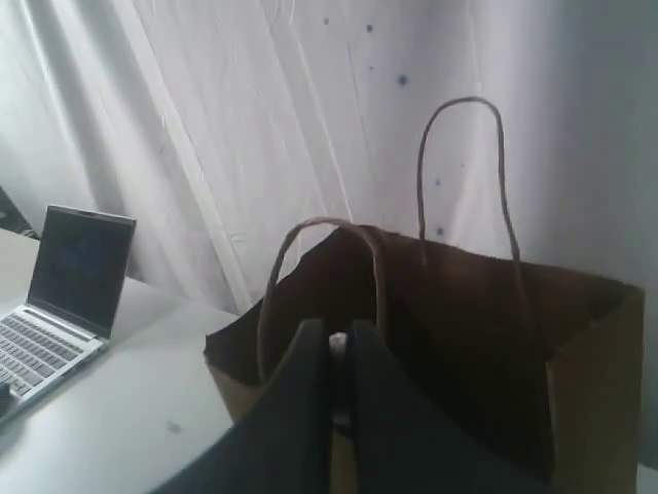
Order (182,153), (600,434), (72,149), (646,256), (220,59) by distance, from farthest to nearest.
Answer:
(72,149), (182,153), (220,59), (646,256), (600,434)

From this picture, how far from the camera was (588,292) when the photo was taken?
10.87 inches

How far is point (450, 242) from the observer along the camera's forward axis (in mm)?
606

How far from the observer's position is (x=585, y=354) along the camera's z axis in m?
0.236

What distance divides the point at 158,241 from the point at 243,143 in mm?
518

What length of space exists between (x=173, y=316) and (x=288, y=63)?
45.7 centimetres

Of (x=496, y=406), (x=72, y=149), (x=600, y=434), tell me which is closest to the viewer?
(x=600, y=434)

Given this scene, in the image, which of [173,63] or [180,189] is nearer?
[173,63]

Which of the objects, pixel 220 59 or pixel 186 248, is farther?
pixel 186 248

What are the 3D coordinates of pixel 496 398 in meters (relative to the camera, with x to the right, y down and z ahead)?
(0.119, 0.123, 0.361)

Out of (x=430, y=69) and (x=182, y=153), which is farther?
(x=182, y=153)

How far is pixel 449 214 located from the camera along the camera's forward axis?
58.6 cm

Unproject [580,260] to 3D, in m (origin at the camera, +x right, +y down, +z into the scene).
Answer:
(0.248, 0.035, 0.501)

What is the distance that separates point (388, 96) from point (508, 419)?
0.349 meters

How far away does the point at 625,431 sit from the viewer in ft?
0.923

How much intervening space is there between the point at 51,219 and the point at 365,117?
2.263ft

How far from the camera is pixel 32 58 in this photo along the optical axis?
1.136 metres

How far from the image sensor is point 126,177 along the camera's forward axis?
1135 mm

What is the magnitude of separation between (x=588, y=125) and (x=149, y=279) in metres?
1.186

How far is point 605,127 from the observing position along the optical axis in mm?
427

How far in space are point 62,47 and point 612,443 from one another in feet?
3.657

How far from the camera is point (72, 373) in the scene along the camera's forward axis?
764mm

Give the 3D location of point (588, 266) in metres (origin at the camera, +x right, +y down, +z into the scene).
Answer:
(0.254, 0.040, 0.498)
